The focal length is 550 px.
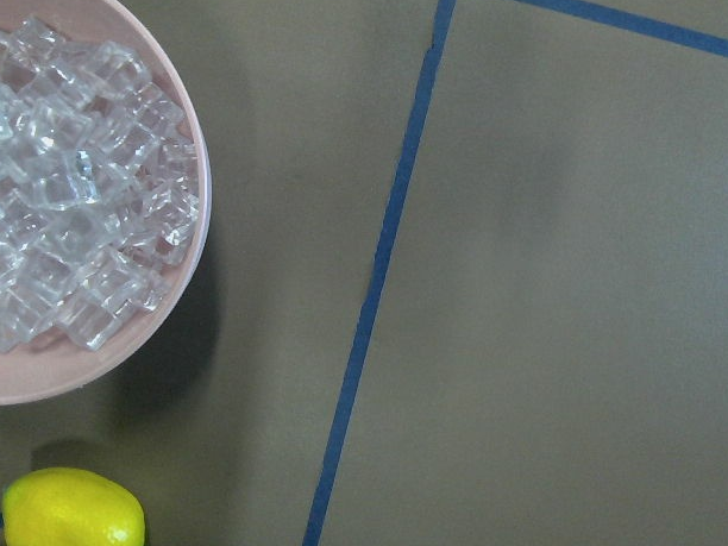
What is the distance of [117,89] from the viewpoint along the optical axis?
0.28 metres

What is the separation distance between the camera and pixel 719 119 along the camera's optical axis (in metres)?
0.34

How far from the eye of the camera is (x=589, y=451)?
1.176ft

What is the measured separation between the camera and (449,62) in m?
0.34

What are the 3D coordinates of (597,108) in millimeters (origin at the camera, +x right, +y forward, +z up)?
(144, 339, 101)

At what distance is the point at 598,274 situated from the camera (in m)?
0.35

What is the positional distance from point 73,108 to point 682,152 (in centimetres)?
35.2

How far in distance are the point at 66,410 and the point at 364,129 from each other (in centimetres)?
26.0

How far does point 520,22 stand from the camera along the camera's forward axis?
1.095ft

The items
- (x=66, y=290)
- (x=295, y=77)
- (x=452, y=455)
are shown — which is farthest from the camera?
(x=452, y=455)

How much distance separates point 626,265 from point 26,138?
0.35 meters

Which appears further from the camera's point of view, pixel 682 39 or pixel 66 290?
pixel 682 39

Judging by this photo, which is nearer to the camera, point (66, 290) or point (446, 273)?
point (66, 290)

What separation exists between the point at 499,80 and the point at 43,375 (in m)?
0.30

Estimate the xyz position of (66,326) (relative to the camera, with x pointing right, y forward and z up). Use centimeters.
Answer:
(-15.6, 28.8, -2.8)

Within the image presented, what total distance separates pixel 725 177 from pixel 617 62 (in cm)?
9.9

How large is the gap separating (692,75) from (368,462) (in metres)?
0.32

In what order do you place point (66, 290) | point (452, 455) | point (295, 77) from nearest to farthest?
point (66, 290), point (295, 77), point (452, 455)

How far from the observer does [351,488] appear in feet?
1.18

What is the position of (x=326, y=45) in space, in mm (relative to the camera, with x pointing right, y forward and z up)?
(-23, 334, 138)

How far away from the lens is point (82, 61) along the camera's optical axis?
0.28 m

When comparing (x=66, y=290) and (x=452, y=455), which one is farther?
(x=452, y=455)

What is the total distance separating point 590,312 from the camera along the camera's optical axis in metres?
0.35
